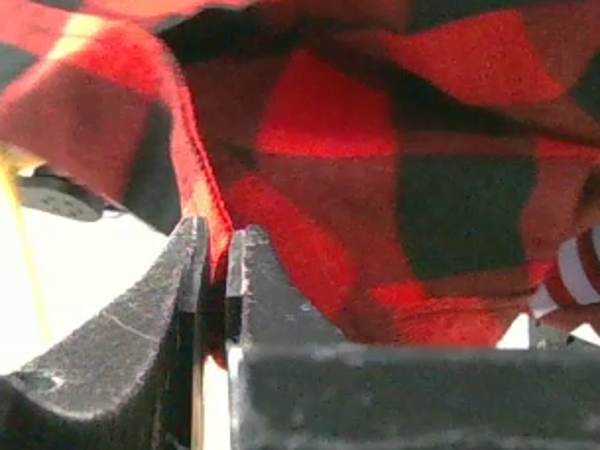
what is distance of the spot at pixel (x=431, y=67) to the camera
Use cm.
21.6

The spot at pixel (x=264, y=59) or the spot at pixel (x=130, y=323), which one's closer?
spot at pixel (x=130, y=323)

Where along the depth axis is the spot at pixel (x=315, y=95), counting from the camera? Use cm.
21.8

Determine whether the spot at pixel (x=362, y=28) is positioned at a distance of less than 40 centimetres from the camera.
Yes

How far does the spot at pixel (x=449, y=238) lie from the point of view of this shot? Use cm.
22.0

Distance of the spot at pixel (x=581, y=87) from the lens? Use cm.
22.9

